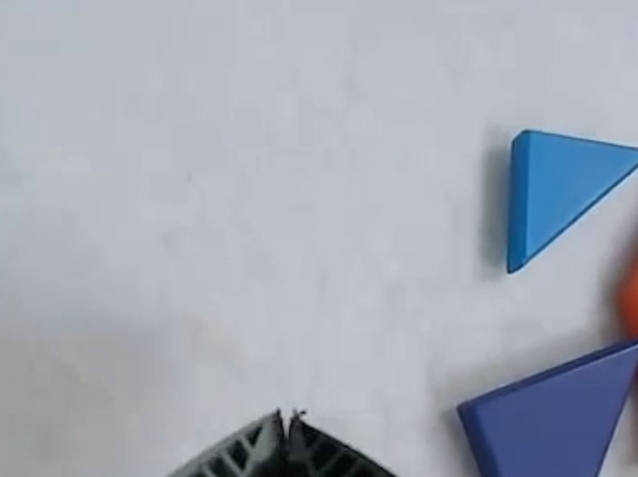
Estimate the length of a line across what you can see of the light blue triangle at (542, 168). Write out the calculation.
Real size ≈ 2.4 cm
Edge pixels: (515, 136), (584, 216)
Size in pixels = √((584 − 515)² + (216 − 136)²) = 106 px
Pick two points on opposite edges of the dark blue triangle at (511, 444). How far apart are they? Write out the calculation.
Real size ≈ 3.1 cm
Edge pixels: (463, 426), (598, 476)
Size in pixels = √((598 − 463)² + (476 − 426)²) = 144 px
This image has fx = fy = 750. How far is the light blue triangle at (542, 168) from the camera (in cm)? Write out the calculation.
Distance from the camera = focal length × real size ÷ size in pixels = 750 × 2.4 ÷ 106 = 17.0 cm
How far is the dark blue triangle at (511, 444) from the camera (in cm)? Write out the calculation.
Distance from the camera = focal length × real size ÷ size in pixels = 750 × 3.1 ÷ 144 = 16.1 cm
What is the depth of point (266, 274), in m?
0.167
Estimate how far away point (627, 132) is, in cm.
19.0
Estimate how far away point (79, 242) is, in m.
0.160
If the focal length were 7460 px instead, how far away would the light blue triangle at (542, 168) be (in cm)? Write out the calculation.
Distance from the camera = focal length × real size ÷ size in pixels = 7460 × 2.4 ÷ 106 = 168.9 cm
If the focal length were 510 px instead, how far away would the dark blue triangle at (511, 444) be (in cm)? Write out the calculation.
Distance from the camera = focal length × real size ÷ size in pixels = 510 × 3.1 ÷ 144 = 11.0 cm
